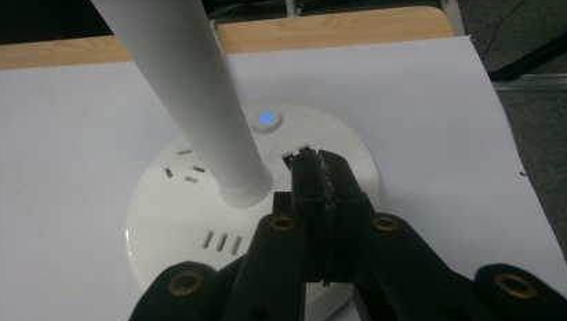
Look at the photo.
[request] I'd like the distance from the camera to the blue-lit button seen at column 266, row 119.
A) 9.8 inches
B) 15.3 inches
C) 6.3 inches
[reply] C
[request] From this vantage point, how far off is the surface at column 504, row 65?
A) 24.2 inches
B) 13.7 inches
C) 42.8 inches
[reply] C
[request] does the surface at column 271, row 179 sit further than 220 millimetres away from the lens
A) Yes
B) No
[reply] B
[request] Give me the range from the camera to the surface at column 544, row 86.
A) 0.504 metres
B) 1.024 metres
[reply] B
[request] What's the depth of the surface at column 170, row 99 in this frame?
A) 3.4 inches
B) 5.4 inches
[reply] A
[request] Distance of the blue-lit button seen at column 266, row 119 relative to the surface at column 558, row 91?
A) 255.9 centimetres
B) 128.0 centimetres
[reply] B
